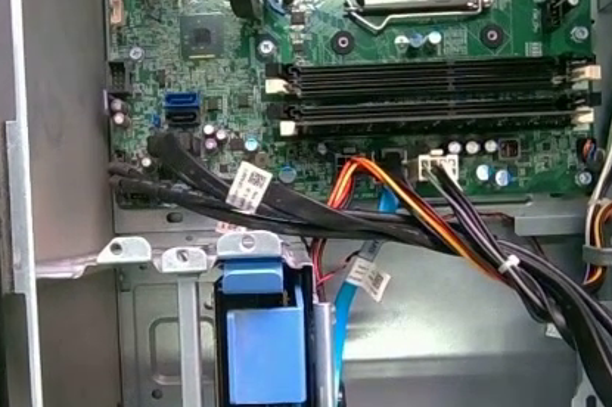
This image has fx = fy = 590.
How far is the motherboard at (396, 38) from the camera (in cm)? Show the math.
Physical span ≈ 24.3 cm
Edges: (108, 38), (590, 38)
Span in the image = 590 − 108 = 482 px
Depth = focal length × physical span / span in the image = 590 × 24.3 / 482 = 29.7 cm
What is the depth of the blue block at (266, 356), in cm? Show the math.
Physical span ≈ 2.5 cm
Edges: (264, 310), (269, 403)
Span in the image = √((269 − 264)² + (403 − 310)²) = 93 px
Depth = focal length × physical span / span in the image = 590 × 2.5 / 93 = 15.9 cm
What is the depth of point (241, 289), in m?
0.157
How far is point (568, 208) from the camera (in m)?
0.301
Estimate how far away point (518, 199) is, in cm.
30.2
